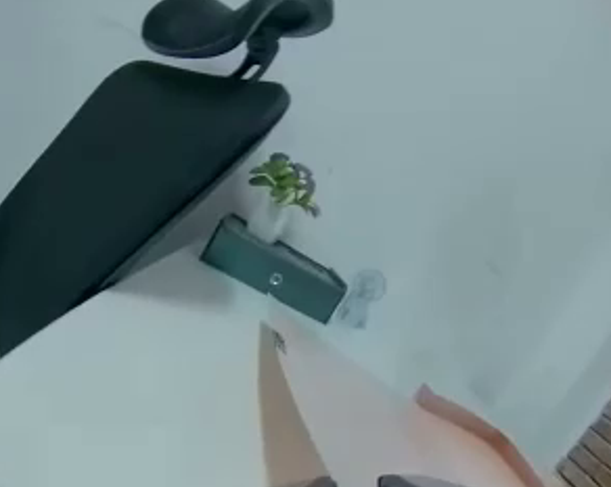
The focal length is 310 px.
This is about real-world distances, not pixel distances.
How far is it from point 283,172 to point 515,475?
0.601m

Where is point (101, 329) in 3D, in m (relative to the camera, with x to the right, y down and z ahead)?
(-0.154, 0.056, 0.214)

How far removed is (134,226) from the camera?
26.5 centimetres

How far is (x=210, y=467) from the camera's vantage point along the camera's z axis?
0.479ft

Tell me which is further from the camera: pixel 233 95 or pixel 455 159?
pixel 455 159

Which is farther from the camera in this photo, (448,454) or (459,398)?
(459,398)

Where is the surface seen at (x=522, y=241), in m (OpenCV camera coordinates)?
(0.547, -0.029, 0.706)

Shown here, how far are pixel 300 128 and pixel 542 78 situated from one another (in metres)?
0.623

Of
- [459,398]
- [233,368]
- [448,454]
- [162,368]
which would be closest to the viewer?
[162,368]

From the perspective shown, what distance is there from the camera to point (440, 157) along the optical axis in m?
0.668

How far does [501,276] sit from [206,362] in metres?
0.744

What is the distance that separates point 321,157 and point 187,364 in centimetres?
51.1

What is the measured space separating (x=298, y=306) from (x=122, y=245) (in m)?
0.321

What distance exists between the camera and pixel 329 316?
21.40 inches

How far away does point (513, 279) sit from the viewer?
2.348ft

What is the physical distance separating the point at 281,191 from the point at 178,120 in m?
0.215

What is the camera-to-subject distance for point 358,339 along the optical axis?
0.591m

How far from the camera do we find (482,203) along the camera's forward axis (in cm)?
68.7

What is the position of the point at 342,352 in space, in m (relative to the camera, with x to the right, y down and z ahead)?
(0.056, 0.170, 0.471)

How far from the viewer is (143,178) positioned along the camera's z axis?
30.1 cm

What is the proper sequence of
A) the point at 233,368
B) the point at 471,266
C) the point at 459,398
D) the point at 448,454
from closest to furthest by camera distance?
1. the point at 233,368
2. the point at 448,454
3. the point at 459,398
4. the point at 471,266

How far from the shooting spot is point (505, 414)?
2.395 feet

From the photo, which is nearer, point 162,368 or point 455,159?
point 162,368
